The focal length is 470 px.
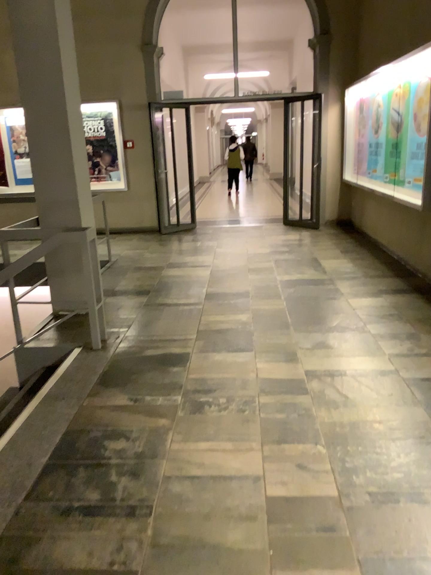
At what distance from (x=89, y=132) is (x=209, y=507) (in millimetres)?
3505

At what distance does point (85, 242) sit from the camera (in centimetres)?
352

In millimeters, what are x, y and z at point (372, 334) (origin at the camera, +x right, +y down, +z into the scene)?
(1201, 406, 3605)

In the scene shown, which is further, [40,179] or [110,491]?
[40,179]

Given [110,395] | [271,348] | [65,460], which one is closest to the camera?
[65,460]

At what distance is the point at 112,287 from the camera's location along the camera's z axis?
4895 mm

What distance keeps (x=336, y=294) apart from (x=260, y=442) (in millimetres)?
2492

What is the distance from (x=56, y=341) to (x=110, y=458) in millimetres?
1558

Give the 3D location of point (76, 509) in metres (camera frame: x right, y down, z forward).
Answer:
(-0.57, 0.94, 1.95)

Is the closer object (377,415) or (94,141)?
(377,415)

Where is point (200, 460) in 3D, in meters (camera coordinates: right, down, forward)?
(-0.07, 0.84, 2.23)

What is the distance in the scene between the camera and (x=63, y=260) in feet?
12.6

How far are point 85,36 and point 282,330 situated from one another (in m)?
3.20

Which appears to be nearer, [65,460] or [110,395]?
[65,460]

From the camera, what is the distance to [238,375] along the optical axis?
306 centimetres

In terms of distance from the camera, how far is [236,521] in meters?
1.85

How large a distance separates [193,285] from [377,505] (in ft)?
10.7

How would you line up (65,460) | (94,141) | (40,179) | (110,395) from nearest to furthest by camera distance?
(65,460)
(110,395)
(40,179)
(94,141)

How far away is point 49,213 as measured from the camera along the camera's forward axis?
4086 millimetres

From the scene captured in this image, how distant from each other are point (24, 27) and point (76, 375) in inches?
107

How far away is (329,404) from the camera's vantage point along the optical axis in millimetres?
2650

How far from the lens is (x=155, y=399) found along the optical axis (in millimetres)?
2789

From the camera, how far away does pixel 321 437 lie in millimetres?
2355
